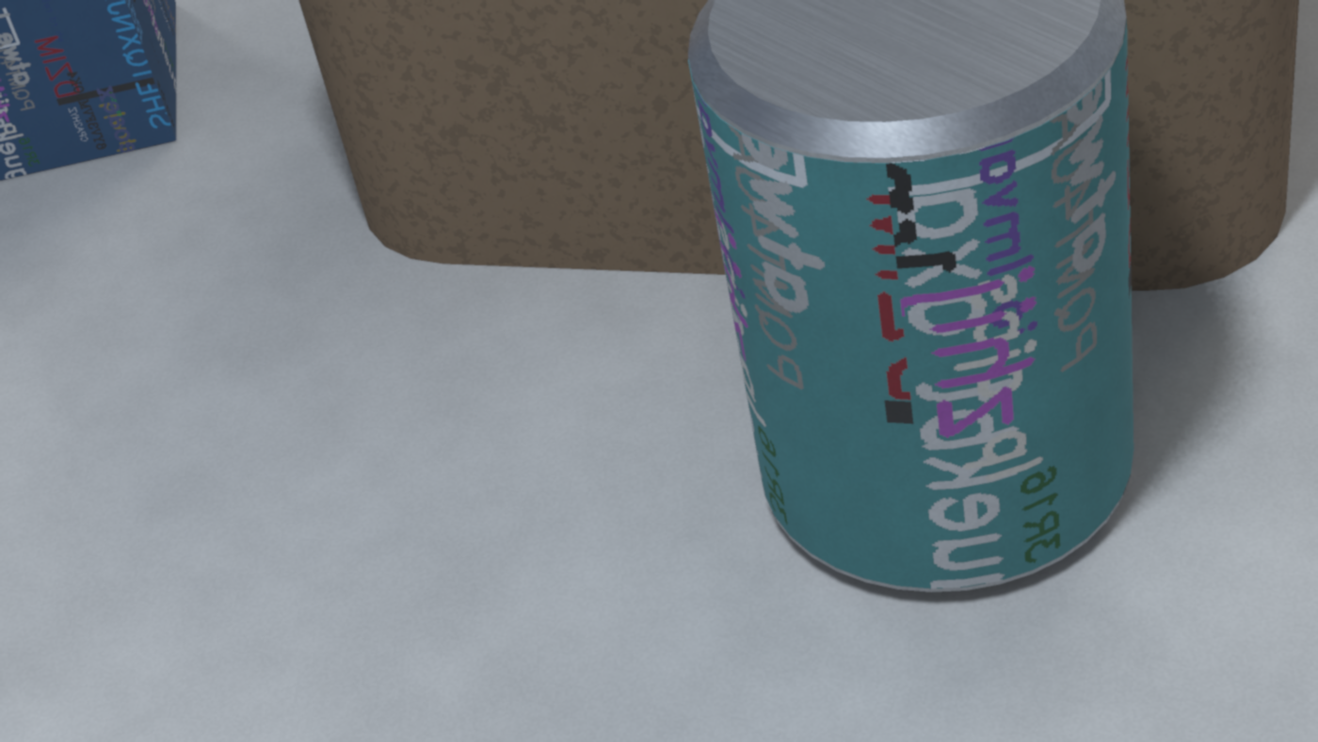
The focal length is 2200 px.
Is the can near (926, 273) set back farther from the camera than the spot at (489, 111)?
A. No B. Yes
A
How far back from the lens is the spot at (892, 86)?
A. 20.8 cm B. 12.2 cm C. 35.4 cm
C
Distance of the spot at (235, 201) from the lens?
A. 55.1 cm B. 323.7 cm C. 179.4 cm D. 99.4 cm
A
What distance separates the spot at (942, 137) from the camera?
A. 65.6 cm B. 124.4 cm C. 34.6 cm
C
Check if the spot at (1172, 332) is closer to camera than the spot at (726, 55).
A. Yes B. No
B
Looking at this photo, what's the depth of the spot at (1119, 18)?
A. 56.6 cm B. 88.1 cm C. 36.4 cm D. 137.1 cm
C
